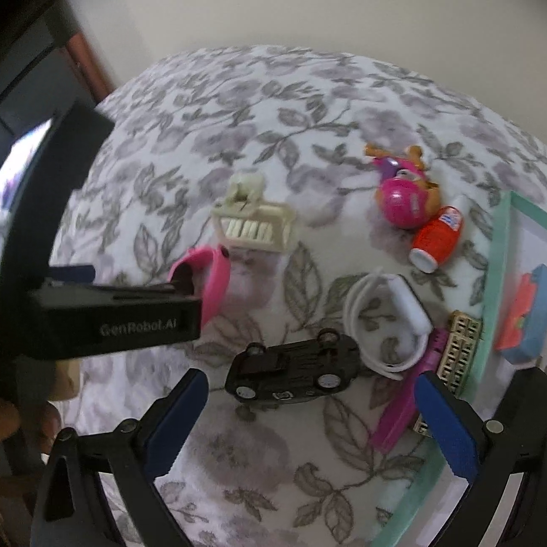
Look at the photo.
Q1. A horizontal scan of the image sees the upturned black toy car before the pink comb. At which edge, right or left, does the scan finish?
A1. Right

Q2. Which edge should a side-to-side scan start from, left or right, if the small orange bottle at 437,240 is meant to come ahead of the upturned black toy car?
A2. Right

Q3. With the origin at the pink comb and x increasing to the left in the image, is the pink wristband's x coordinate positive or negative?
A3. Positive

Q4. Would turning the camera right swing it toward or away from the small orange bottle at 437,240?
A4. Toward

